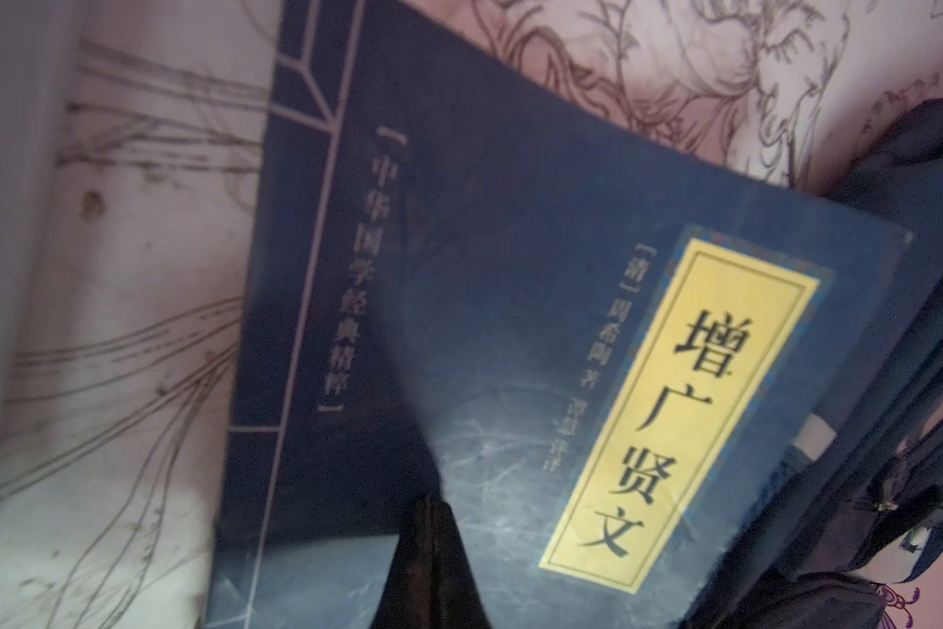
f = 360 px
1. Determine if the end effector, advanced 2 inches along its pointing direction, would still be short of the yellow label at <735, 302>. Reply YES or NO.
NO
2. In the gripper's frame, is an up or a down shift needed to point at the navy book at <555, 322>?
up
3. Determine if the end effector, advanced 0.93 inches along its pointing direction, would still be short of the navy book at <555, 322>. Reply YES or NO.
NO
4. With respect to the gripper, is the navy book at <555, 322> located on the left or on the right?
right
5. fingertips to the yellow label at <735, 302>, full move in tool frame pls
right 74 millimeters; up 52 millimeters; forward 16 millimeters
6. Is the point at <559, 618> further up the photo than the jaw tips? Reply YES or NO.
NO
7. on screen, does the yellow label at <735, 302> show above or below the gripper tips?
above
